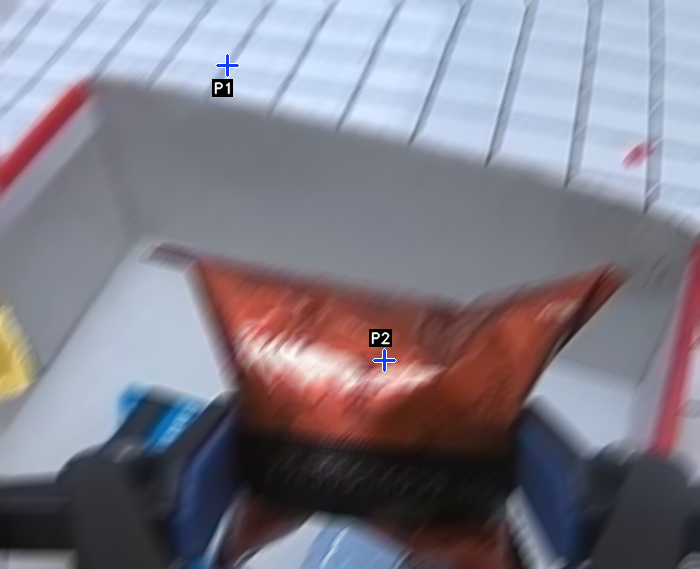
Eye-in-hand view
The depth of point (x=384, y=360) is 13.2 centimeters.
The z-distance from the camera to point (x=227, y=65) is 51.1 centimeters.
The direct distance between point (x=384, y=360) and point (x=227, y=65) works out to 42.2 centimeters.
